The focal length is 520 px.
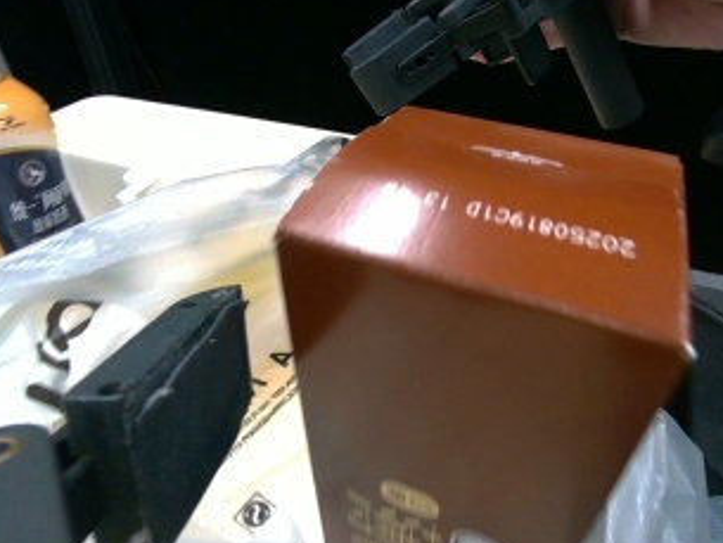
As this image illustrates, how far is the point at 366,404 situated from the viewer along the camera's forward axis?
0.08 meters

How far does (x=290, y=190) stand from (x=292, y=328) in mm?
169

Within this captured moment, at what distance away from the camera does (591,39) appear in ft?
0.77

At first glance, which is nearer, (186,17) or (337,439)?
(337,439)

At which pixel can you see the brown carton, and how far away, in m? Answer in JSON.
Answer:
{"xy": [484, 345], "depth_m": 0.065}

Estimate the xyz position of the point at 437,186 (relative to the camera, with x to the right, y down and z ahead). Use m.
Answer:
(0.011, -0.013, 0.075)

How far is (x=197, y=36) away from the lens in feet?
3.95

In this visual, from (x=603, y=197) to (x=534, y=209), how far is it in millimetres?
11

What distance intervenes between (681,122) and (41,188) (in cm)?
91.1

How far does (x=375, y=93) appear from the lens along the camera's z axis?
0.698ft

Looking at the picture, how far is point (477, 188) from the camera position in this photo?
0.244ft

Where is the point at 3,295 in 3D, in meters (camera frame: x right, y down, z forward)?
(-0.098, 0.007, 0.153)

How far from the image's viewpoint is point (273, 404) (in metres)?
0.28

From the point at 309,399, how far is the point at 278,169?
16.7cm

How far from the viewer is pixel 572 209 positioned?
0.07 metres

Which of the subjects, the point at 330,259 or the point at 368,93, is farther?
the point at 368,93

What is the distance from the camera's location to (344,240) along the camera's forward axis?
0.222 ft

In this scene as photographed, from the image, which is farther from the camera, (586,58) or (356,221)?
(586,58)
